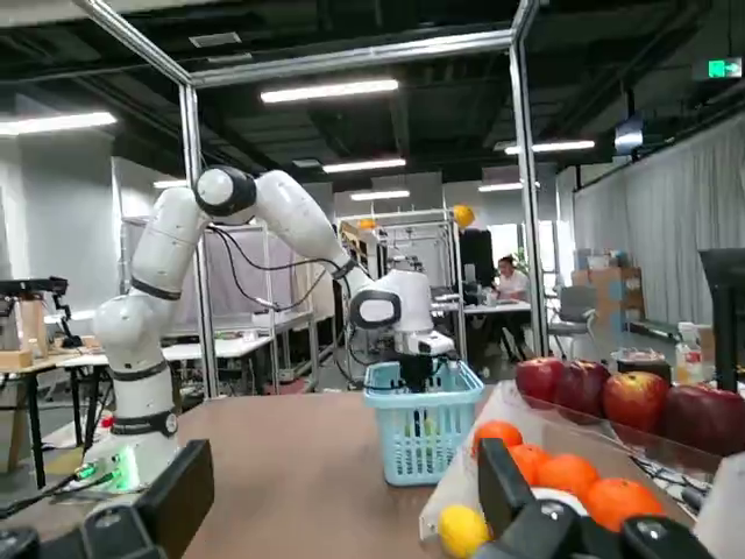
Before I pick it up, is the apple at (580, 384) wider than 30 mm?
Yes

How far into the scene is the blue basket at (423, 427), counting from the camera? Reply in plain English.
Along the camera's viewing axis, the blue basket at (423, 427) is 830 mm out.

